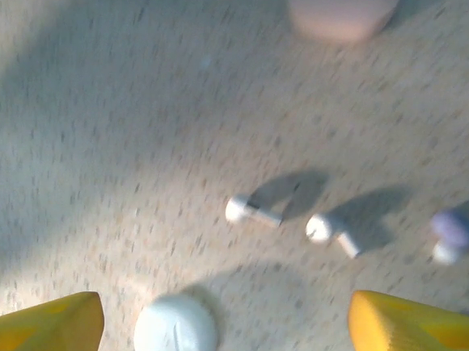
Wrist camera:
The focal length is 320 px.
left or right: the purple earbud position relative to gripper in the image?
right

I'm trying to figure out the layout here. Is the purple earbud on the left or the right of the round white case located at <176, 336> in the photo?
right

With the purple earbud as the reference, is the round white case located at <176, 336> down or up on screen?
down

